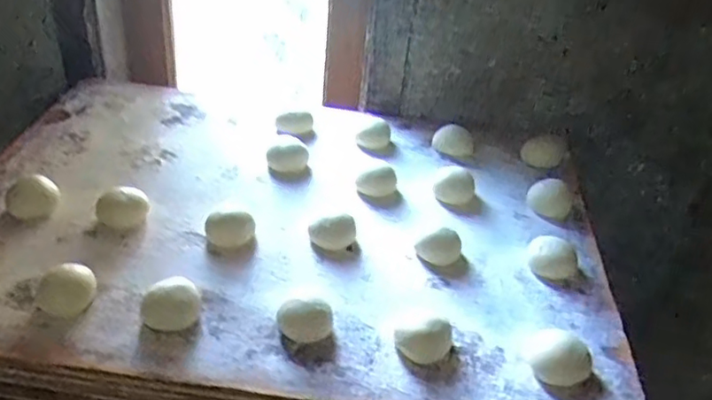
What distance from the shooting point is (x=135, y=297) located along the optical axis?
50.8 cm

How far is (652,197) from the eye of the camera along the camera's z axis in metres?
0.845

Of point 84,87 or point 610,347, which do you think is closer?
point 610,347

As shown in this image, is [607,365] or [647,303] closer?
[607,365]

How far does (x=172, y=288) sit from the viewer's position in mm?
486

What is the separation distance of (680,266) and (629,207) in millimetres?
138

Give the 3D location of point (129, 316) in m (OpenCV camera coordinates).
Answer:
(-0.178, 0.091, 0.492)

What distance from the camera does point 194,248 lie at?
0.563 metres

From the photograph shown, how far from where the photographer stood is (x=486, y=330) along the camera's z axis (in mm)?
501

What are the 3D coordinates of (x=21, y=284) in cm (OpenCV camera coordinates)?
(-27.6, 7.0, 51.7)

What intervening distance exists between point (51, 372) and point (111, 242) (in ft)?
0.437

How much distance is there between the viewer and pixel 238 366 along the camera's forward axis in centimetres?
45.8

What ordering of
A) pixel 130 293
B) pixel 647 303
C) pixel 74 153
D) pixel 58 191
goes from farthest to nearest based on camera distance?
pixel 647 303 → pixel 74 153 → pixel 58 191 → pixel 130 293

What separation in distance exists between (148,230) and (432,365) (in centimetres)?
29.2

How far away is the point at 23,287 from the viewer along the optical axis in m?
0.513

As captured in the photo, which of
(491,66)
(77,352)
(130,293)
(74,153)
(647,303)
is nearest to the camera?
(77,352)

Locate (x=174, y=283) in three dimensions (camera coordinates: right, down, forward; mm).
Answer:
(-142, 66, 490)

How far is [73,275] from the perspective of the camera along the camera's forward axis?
49.4cm

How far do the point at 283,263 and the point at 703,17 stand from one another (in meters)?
0.556

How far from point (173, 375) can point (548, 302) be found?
0.310 metres

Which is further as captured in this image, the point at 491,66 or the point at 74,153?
the point at 491,66

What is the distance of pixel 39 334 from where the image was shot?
0.477 m

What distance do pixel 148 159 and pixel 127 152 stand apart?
0.033 metres
